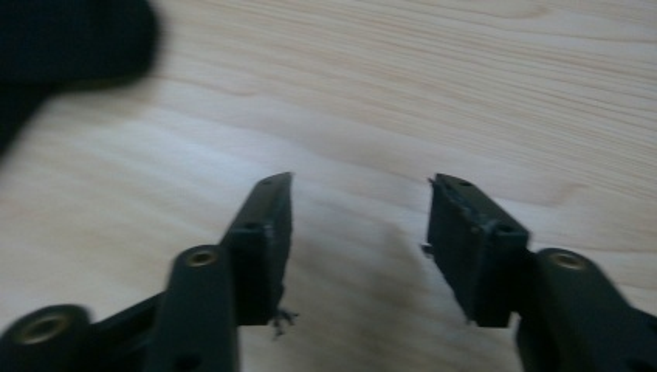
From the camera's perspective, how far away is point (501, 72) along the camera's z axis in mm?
153

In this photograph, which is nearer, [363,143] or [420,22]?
[363,143]

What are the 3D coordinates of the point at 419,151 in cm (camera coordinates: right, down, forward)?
(3.7, -1.4, 13.5)

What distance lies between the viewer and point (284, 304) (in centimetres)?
11.0

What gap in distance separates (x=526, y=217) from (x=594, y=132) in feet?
0.18

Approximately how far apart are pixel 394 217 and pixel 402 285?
0.02 metres

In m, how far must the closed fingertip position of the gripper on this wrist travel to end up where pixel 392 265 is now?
0.02

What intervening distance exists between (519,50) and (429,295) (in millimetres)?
125

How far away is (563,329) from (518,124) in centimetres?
10.9

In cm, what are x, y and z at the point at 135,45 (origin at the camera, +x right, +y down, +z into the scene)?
(-8.4, -6.2, 14.6)

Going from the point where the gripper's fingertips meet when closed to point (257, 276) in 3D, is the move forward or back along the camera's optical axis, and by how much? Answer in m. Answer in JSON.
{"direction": "back", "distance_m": 0.040}

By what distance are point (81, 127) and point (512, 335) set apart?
0.18 m

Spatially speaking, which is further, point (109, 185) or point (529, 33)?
point (529, 33)

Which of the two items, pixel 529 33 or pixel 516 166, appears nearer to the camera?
pixel 516 166

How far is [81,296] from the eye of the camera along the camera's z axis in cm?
10.9

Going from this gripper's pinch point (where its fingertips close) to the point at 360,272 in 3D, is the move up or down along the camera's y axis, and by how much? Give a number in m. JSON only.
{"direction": "down", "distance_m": 0.021}

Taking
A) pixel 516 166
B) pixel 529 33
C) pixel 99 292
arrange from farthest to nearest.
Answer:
1. pixel 529 33
2. pixel 516 166
3. pixel 99 292

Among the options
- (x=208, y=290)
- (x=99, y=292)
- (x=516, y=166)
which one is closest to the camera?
(x=208, y=290)

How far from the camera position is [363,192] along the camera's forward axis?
127mm

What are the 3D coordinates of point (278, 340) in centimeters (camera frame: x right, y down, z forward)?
(-1.5, 4.8, 10.6)

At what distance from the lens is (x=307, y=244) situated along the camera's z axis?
0.12 m

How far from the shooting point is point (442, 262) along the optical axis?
0.09 meters

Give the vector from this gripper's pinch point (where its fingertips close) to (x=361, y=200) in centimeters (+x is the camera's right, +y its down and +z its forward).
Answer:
(0.4, -0.3, 1.3)

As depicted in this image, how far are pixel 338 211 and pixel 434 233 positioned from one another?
0.04 m

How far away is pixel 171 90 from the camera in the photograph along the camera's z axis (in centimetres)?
14.4

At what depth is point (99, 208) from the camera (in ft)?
0.40

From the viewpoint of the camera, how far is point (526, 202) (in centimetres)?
12.7
